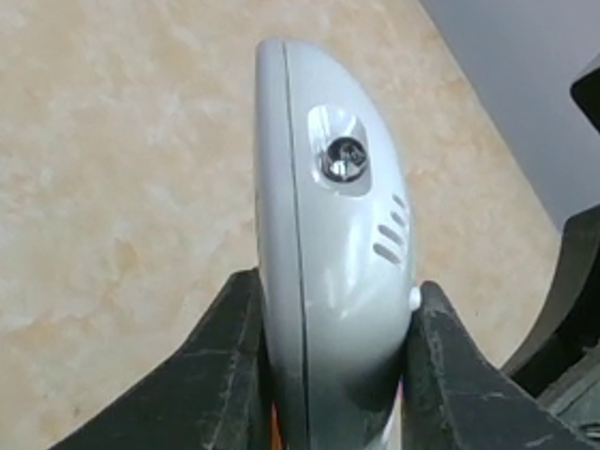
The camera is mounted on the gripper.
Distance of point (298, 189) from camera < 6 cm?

no

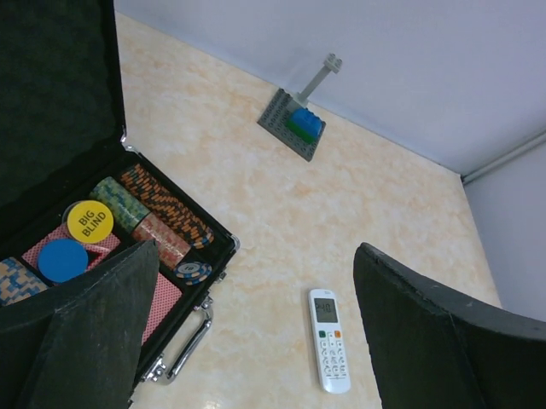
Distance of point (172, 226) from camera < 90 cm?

yes

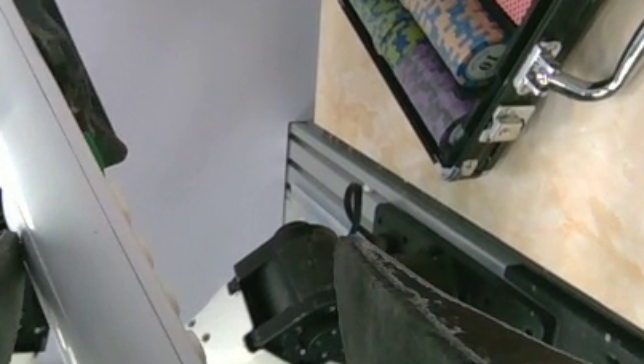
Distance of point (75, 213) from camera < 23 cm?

yes

